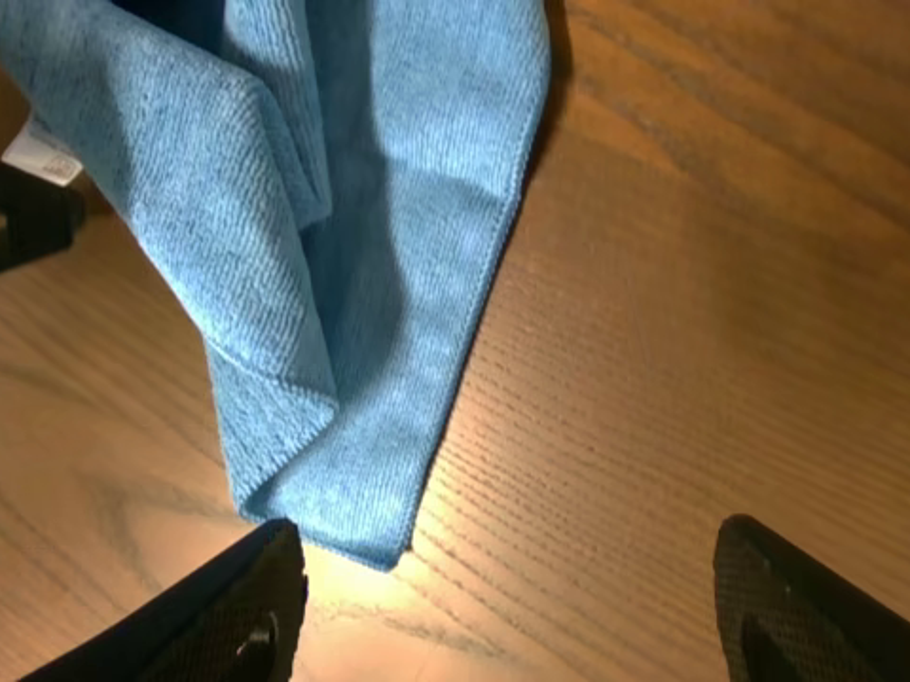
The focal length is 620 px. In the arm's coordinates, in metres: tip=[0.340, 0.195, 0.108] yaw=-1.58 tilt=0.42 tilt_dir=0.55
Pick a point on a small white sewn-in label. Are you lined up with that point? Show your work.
Small white sewn-in label: pixel (36, 154)
Where the gripper would land: (583, 416)
Gap right in the image ≈ -0.202 m
Gap up in the image ≈ 0.093 m
Image right, in the arm's axes = (cos(yaw), sin(yaw)) = (cos(-1.58), sin(-1.58)) = (-0.009, -1.000)
Image up, in the arm's axes = (-sin(yaw), cos(yaw)) = (1.000, -0.009)
Move = gap right × image right + gap up × image up = -0.202 × (-0.009, -1.000) + 0.093 × (1.000, -0.009) = (0.095, 0.201) m
Goal = tip + move = (0.340, 0.195) + (0.095, 0.201) = (0.435, 0.396) m
Length of the move = √(0.095² + 0.201²) = 0.222 m
Lined up (within 0.02 m)? 0.222 ≥ 0.02, so no
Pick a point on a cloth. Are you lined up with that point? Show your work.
Cloth: pixel (298, 133)
Where the gripper would land: (583, 416)
Gap right in the image ≈ -0.089 m
Gap up in the image ≈ 0.092 m
Image right, in the arm's axes = (cos(yaw), sin(yaw)) = (cos(-1.58), sin(-1.58)) = (-0.009, -1.000)
Image up, in the arm's axes = (-sin(yaw), cos(yaw)) = (1.000, -0.009)
Move = gap right × image right + gap up × image up = -0.089 × (-0.009, -1.000) + 0.092 × (1.000, -0.009) = (0.093, 0.088) m
Goal = tip + move = (0.340, 0.195) + (0.093, 0.088) = (0.433, 0.283) m
Length of the move = √(0.093² + 0.088²) = 0.128 m
Lined up (within 0.02 m)? 0.128 ≥ 0.02, so no
